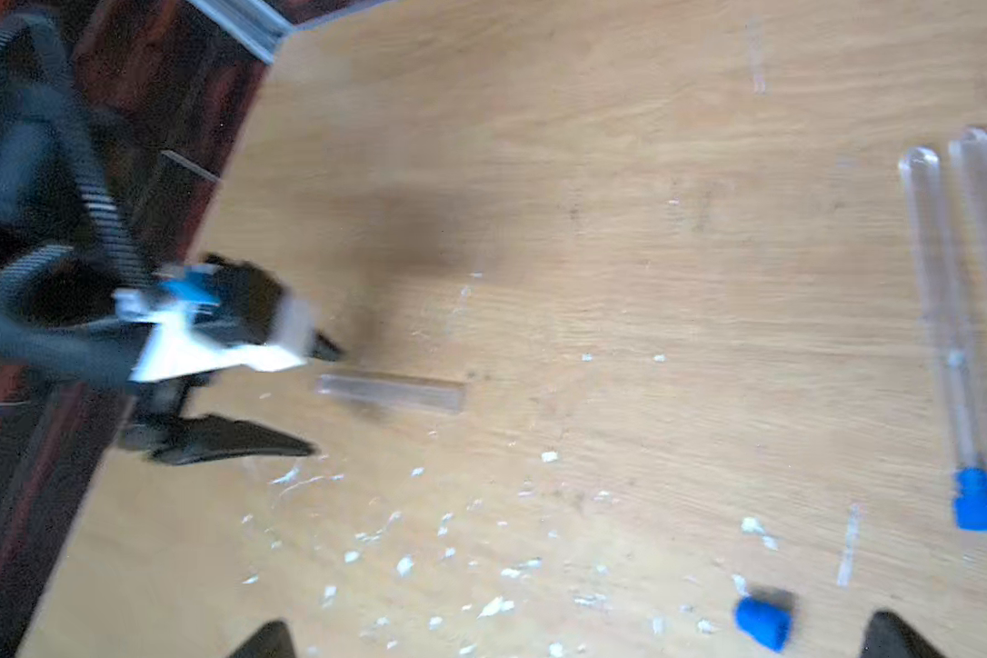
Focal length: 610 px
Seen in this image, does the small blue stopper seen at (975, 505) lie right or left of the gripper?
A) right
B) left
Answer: A
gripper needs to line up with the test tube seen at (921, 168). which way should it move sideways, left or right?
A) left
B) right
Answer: B
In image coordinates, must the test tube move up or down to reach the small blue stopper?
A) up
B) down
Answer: B
